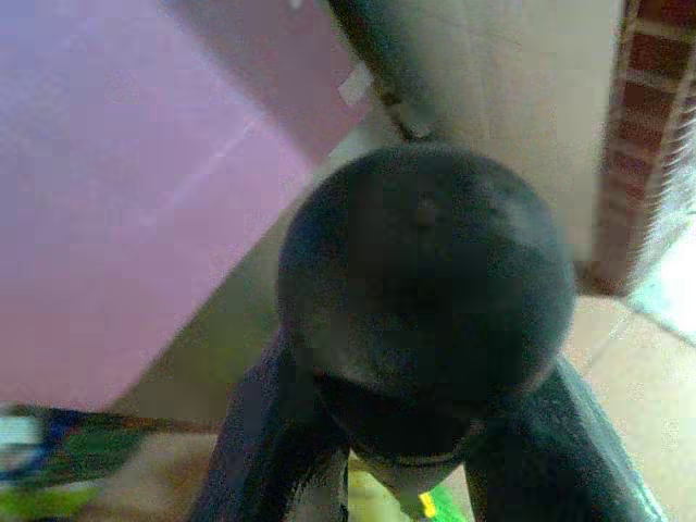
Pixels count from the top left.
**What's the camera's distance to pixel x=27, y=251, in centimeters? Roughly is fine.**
38

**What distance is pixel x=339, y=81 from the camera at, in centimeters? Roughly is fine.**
48

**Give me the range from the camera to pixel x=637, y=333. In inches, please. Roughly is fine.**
27

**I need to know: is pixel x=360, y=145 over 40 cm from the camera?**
Yes.

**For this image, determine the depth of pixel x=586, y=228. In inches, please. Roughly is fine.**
23

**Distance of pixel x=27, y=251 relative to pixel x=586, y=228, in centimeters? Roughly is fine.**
62

